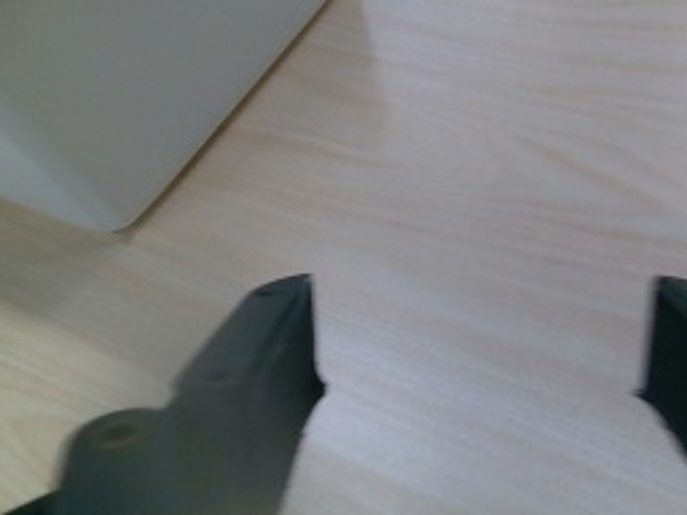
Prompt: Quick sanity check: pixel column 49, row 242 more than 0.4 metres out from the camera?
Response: no

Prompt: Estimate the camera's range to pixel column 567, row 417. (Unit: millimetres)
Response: The camera is 175 millimetres from pixel column 567, row 417.

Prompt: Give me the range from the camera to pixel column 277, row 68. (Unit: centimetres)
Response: Approximately 31.5 centimetres.

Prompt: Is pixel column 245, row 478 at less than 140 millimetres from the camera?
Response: yes

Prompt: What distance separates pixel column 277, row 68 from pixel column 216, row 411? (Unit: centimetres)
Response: Around 27.0 centimetres.

